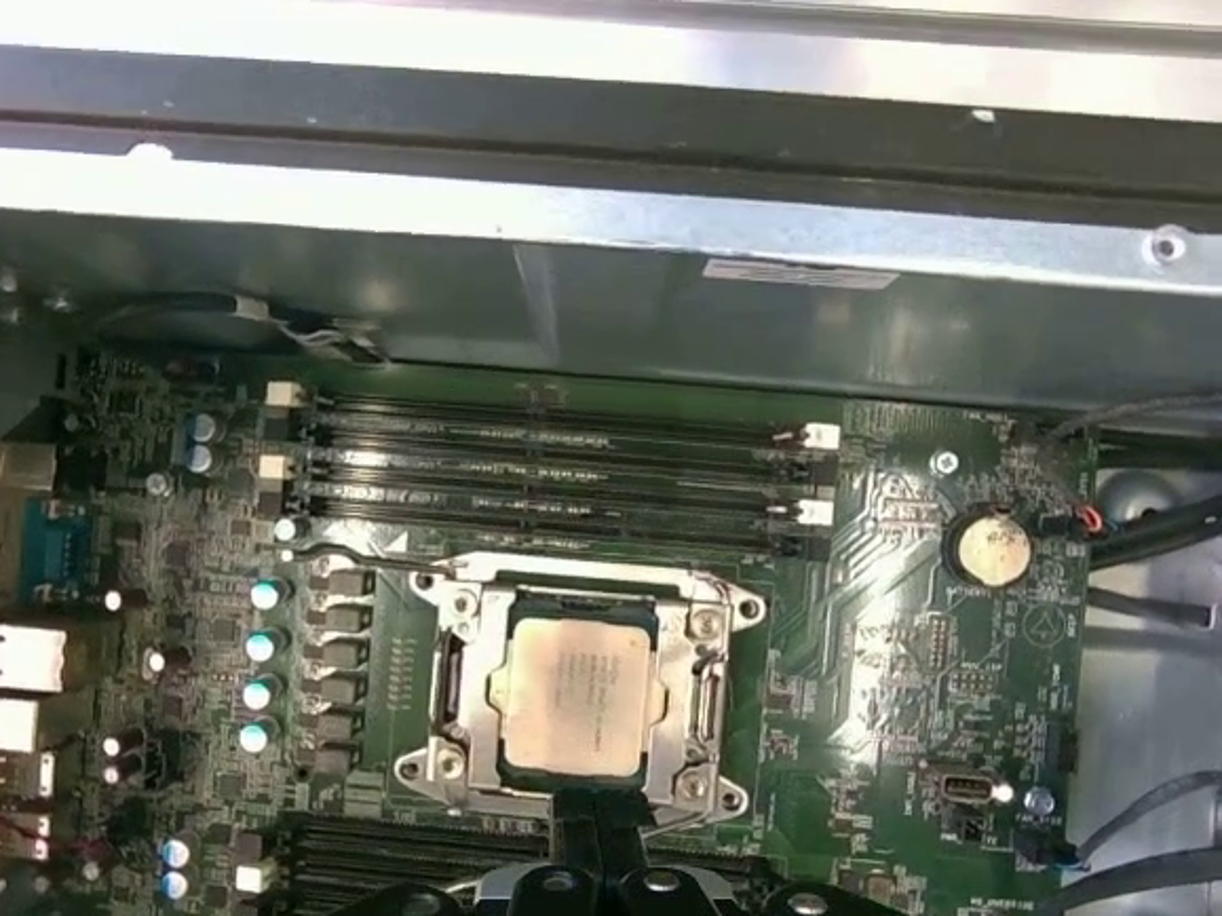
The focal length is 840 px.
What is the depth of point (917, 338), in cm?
17.2
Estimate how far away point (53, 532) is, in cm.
24.1
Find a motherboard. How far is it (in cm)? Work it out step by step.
Location: (309, 541)
Opposite edges: (98, 673), (1073, 708)
Span in the image = √((1073 - 98)² + (708 - 673)²) = 976 px
True span ≈ 28.6 cm
Depth = focal length · true span / span in the image = 840 · 28.6 / 976 = 24.6 cm
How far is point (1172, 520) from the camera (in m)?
0.25
